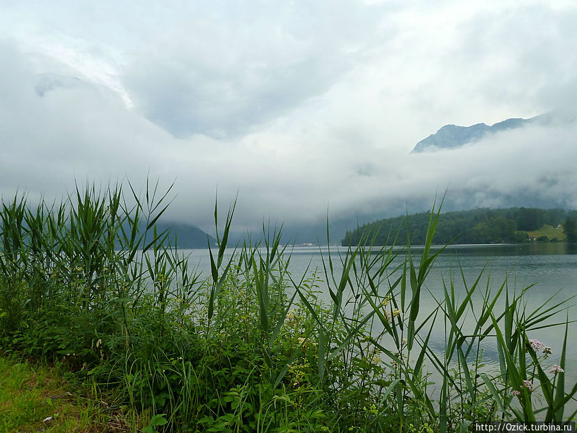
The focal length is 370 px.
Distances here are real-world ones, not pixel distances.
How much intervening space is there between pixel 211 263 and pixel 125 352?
1.28m

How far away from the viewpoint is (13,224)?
4836 mm

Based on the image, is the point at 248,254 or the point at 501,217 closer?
the point at 248,254

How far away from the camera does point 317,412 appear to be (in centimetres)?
216

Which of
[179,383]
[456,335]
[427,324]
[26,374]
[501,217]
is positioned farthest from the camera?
[501,217]

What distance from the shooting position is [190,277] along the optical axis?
169 inches

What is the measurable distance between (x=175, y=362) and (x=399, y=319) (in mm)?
1704

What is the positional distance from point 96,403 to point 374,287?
2450mm

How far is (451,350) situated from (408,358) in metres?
0.33

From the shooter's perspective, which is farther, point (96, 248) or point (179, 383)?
point (96, 248)

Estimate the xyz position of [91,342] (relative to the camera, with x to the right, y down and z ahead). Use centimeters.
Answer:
(-186, 119, 347)

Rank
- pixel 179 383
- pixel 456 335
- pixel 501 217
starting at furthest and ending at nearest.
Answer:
1. pixel 501 217
2. pixel 179 383
3. pixel 456 335

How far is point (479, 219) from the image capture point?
1649 inches

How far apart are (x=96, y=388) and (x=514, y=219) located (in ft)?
220

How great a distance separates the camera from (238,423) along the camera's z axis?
2338 mm

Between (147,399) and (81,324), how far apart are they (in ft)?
3.47

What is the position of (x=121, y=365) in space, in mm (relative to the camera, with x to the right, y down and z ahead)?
(-1473, 1312, 3242)

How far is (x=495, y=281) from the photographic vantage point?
19094 millimetres

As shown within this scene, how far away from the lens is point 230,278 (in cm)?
347

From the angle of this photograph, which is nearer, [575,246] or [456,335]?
[456,335]

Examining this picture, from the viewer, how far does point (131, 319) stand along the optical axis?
10.2ft

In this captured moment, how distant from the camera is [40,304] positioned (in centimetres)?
439

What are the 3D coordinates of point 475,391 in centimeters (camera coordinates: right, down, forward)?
(141, 132, 278)
